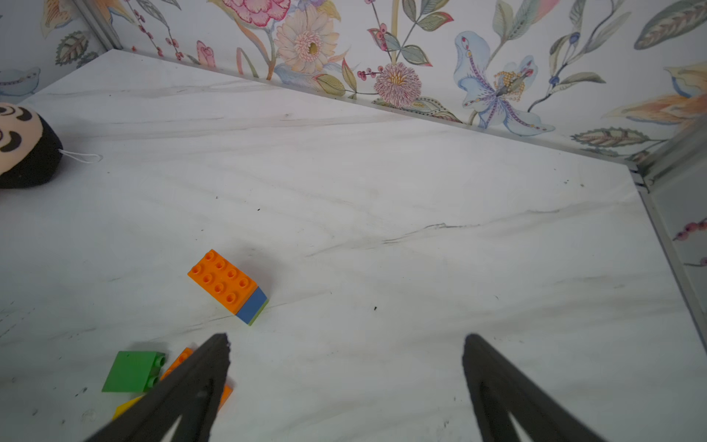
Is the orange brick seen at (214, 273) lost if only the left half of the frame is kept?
no
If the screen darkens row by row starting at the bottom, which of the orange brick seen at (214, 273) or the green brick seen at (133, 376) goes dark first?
the green brick
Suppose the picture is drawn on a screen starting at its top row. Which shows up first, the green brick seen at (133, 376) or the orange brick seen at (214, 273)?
the orange brick
